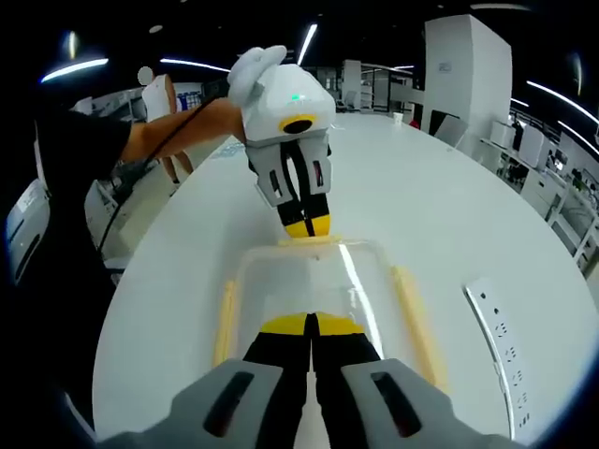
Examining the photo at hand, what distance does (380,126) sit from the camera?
1.036 m

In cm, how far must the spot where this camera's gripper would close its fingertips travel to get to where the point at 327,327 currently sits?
3.5

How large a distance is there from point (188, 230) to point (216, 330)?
226mm

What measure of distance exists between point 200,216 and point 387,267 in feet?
1.193

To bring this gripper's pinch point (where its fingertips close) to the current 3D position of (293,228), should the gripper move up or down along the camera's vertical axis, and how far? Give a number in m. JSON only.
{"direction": "up", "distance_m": 0.055}

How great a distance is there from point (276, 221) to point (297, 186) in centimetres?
12.2

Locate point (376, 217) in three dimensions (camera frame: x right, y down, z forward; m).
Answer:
(0.119, -0.020, 0.342)

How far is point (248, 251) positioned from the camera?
29.0 centimetres

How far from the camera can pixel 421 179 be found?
46.6 centimetres

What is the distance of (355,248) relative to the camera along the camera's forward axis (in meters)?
0.287

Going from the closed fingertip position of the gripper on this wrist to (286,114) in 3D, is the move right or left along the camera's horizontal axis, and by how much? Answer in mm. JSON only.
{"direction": "left", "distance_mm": 28}

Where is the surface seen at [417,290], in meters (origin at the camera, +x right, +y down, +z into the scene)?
(0.140, 0.081, 0.222)

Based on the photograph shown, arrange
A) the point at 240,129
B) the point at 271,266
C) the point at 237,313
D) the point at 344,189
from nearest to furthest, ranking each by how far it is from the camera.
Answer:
the point at 240,129 < the point at 237,313 < the point at 271,266 < the point at 344,189

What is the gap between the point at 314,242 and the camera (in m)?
0.201

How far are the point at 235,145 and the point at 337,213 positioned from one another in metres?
0.678

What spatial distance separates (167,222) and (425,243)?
1.706 ft

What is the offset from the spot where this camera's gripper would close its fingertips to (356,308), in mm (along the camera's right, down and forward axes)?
(42, 38, 85)

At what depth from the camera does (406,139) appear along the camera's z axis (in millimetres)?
814

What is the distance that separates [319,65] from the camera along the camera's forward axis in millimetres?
4716

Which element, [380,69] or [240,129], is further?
[380,69]

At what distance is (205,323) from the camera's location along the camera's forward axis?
196mm

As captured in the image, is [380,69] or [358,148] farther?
[380,69]

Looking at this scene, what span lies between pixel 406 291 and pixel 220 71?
7348 millimetres

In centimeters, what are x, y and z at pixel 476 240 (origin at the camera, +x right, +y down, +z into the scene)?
(31.8, 2.4, 27.8)

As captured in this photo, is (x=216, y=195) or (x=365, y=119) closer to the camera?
(x=216, y=195)

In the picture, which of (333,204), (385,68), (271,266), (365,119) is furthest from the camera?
(385,68)

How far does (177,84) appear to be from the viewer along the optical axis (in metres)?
3.631
